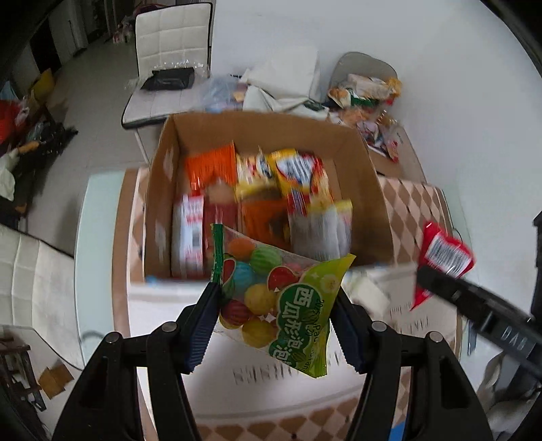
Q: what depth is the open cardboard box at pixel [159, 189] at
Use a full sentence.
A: The camera is separated from the open cardboard box at pixel [159, 189] by 25.0 cm.
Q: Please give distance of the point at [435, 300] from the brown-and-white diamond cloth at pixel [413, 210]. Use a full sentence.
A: The direct distance between the point at [435, 300] and the brown-and-white diamond cloth at pixel [413, 210] works out to 24.3 cm.
